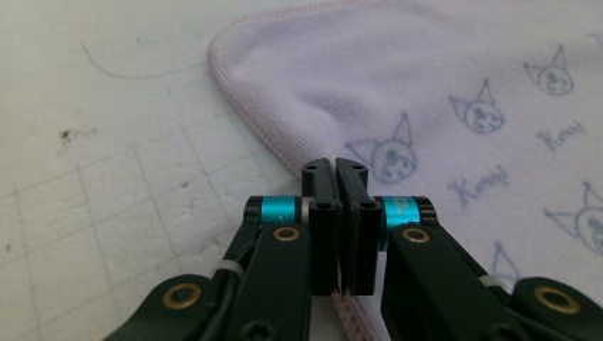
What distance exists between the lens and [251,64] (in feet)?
0.47

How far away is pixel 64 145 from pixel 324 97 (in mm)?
102

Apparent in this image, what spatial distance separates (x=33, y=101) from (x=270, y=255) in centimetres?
12.9

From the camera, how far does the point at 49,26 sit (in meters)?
0.15

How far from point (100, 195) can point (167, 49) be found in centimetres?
7.9

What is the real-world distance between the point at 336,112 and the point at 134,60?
97 millimetres

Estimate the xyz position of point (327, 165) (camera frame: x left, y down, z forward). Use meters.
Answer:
(-0.008, -0.002, 0.094)

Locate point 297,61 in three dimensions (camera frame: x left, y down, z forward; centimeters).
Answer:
(0.2, -5.2, 14.8)

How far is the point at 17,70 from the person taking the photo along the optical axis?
133mm

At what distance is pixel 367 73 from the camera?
0.489ft

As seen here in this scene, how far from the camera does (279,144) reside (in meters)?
0.12

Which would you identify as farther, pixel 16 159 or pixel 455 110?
pixel 455 110

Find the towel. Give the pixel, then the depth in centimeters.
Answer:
(427, 78), 15.3 centimeters

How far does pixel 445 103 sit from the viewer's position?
14.6 cm

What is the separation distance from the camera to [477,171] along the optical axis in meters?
0.13

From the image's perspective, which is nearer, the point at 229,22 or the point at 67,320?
the point at 67,320

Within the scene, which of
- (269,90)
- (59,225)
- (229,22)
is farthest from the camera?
(229,22)

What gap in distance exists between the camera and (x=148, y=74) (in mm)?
139
